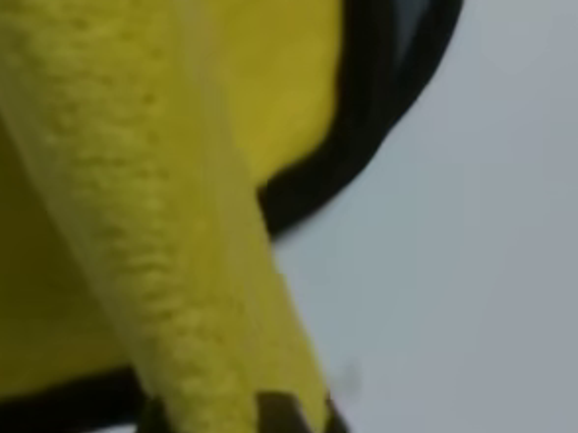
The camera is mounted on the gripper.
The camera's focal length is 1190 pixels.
The distance from the camera to the spot at pixel (563, 178) is 30.5 cm.
As far as I can tell, the spot at pixel (390, 111) is 26.6 cm from the camera.
The spot at pixel (343, 87) sits 25.7 cm from the camera.
The spot at pixel (315, 286) has a depth from the camera of 27.1 cm.
The spot at pixel (319, 42) sits 25.3 cm from the camera.
Looking at the spot at pixel (291, 44) and the spot at pixel (535, 361), the one further back is the spot at pixel (535, 361).
distance from the spot at pixel (390, 111) to the spot at pixel (319, 42) is roughly 2.5 cm
